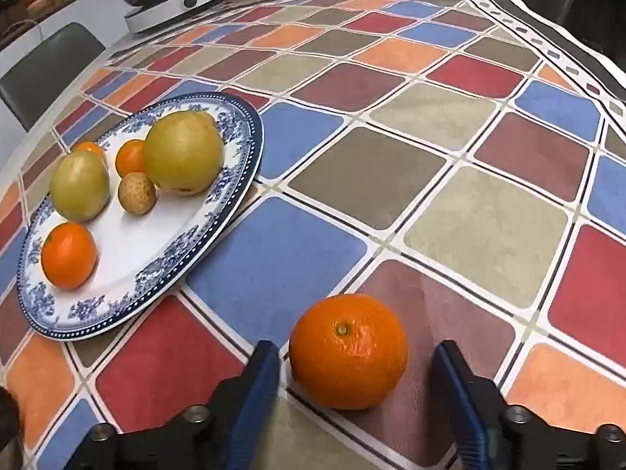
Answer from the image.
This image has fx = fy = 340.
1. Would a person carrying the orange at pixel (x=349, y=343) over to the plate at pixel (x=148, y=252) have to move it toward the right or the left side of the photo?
left
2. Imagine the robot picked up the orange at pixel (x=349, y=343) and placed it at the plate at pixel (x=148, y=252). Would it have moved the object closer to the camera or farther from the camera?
farther
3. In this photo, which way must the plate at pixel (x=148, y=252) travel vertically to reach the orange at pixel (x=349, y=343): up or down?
down
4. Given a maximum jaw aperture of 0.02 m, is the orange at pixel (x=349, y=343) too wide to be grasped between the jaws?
yep
